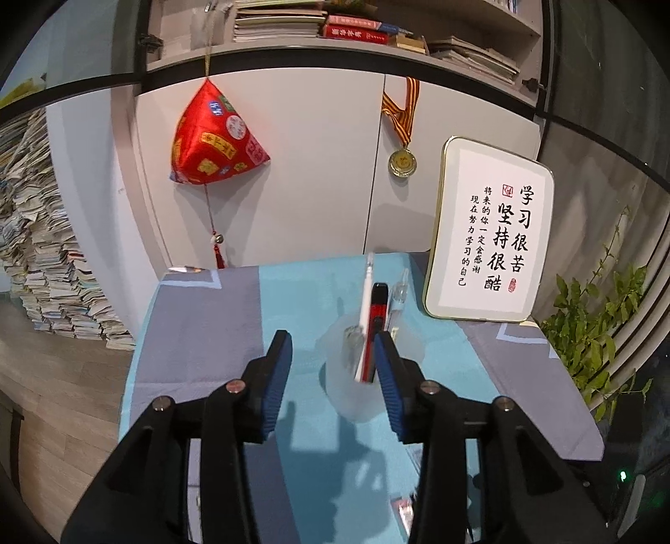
In camera coordinates, the surface at (289, 135) has a depth of 0.45 m.
In camera coordinates, the surface at (297, 292) has a depth of 0.35 m.
In camera coordinates, the surface at (176, 337) has a depth of 0.27 m.
In camera coordinates, the surface at (490, 245) has a depth of 0.30 m.
In camera coordinates, the surface at (319, 358) has a depth of 0.28 m.
